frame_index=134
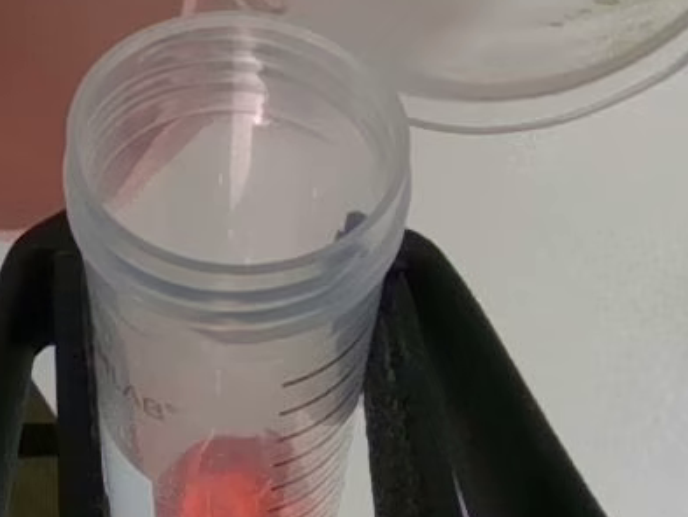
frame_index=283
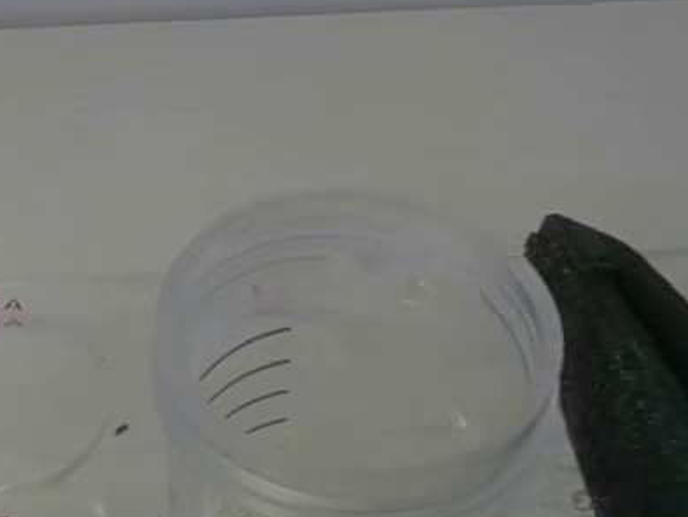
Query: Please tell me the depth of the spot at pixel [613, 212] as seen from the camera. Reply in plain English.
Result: The camera is 0.297 m from the spot at pixel [613, 212].
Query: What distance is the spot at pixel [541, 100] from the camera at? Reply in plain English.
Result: Close to 0.326 m.
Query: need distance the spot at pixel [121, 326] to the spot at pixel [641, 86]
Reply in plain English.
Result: Estimated: 0.166 m.
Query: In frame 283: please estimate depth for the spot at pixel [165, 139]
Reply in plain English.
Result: Close to 0.302 m.
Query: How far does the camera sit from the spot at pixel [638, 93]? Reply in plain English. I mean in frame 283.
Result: About 0.331 m from the camera.
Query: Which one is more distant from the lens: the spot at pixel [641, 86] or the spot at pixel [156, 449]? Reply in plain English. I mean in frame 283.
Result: The spot at pixel [641, 86] sits farther back.
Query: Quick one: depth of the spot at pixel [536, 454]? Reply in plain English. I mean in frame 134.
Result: About 0.094 m from the camera.
